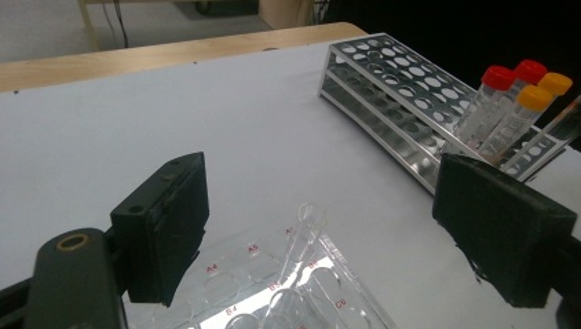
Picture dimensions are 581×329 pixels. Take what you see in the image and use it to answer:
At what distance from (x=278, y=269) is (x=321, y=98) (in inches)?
11.38

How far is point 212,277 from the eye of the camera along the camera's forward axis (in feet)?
0.497

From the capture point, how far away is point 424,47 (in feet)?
3.714

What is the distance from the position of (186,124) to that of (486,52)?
3.359 ft

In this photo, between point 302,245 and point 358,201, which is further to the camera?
point 358,201

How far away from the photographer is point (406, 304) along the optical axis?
229 millimetres

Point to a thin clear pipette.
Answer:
(302, 238)

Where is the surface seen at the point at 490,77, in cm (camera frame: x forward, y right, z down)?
(23.0, 15.5, -6.7)

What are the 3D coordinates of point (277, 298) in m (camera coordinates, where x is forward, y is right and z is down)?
(0.150, -0.007, 0.067)

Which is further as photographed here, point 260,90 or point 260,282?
point 260,90

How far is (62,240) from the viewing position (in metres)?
0.062

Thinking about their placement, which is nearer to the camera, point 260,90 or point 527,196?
point 527,196

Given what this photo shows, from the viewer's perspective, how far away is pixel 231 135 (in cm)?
32.8

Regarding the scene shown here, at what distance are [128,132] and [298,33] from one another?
0.401 metres

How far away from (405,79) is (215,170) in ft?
0.735

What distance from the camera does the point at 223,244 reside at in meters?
0.239

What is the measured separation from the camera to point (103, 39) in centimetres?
166.1

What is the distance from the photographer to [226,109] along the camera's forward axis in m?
0.358
